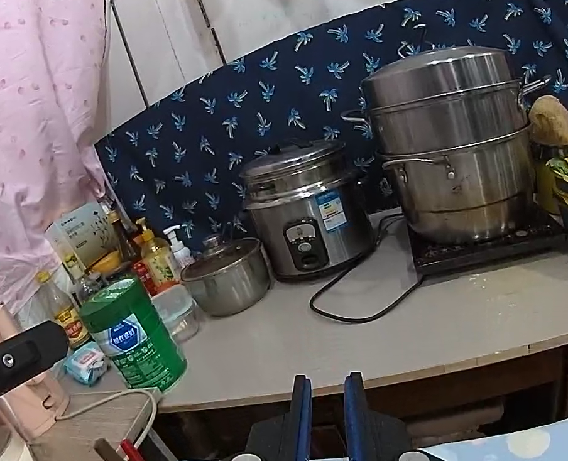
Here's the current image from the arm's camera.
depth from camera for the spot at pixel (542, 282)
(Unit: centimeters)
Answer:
Approximately 50.3cm.
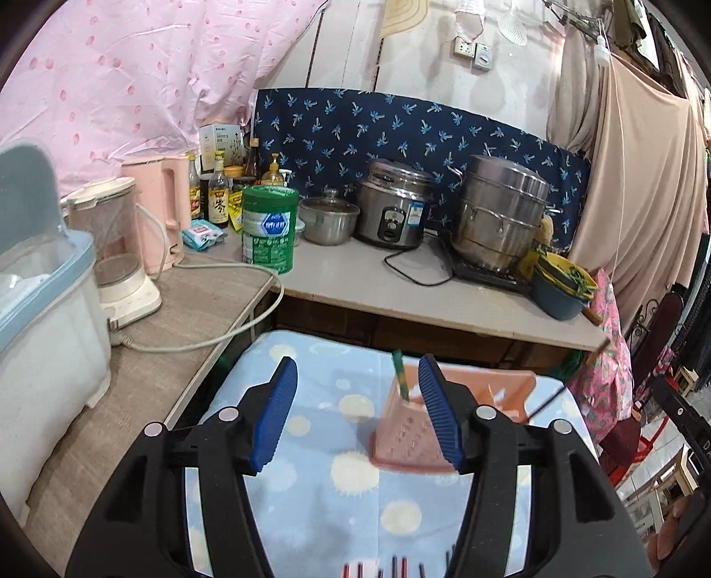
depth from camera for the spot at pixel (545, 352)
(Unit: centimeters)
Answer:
Approximately 72.6cm.
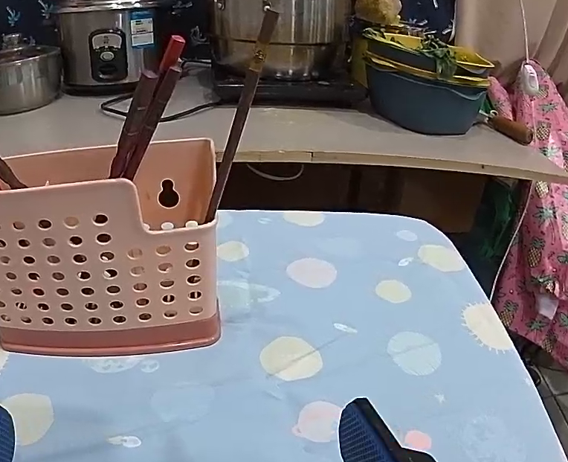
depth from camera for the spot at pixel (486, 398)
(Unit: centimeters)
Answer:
Approximately 31.6cm.
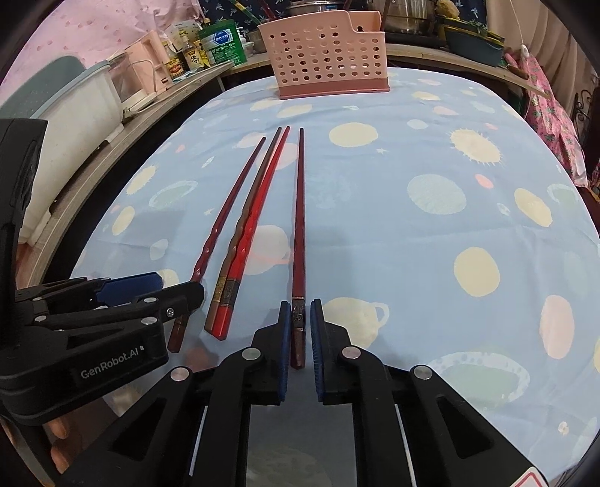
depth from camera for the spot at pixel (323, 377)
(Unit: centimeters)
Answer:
Approximately 6.9cm.
